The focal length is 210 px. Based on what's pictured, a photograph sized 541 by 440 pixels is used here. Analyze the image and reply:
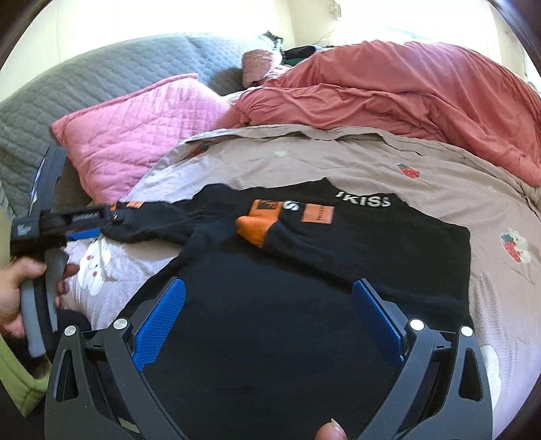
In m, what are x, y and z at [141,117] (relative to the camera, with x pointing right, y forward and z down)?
(-0.438, 0.549, -0.363)

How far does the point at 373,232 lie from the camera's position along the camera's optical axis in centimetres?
26.3

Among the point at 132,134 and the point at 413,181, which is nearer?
the point at 413,181

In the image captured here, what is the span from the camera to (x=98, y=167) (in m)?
0.431

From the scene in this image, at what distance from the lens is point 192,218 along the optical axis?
332 mm

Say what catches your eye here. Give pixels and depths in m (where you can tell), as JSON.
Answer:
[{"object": "grey headboard", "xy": [85, 81]}, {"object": "small black sweater", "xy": [304, 271], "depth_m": 0.235}, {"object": "beige strawberry-print sheet", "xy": [423, 162], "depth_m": 0.392}, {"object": "rumpled red blanket", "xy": [406, 85], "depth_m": 0.411}]

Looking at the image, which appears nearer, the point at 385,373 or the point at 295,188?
the point at 385,373

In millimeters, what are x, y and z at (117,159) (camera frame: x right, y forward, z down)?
(-446, 472, -187)

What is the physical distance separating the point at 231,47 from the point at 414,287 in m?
1.496

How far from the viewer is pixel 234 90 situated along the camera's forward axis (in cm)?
104.4

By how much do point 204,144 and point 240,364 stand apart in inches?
23.66

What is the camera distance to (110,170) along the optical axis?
0.455m

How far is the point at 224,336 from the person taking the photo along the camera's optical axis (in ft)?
0.583

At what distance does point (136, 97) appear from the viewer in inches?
22.15

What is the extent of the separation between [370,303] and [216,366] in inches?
6.02

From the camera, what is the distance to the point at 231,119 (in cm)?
74.2

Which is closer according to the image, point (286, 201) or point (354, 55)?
point (286, 201)

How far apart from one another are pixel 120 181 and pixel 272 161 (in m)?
0.435
